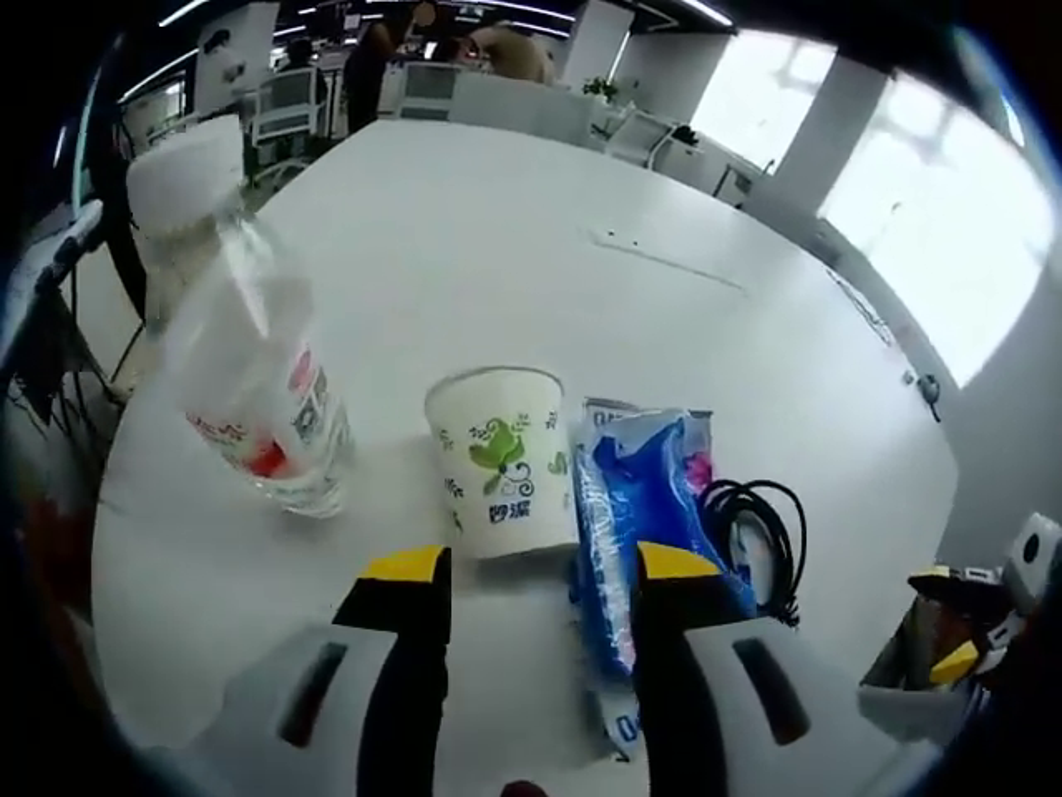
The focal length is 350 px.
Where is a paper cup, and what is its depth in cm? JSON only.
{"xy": [500, 432], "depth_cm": 14.4}
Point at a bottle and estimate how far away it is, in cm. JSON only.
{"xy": [256, 382], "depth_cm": 7.0}
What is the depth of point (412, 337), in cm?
24.1
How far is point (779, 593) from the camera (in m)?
0.17
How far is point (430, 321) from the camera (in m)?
0.26
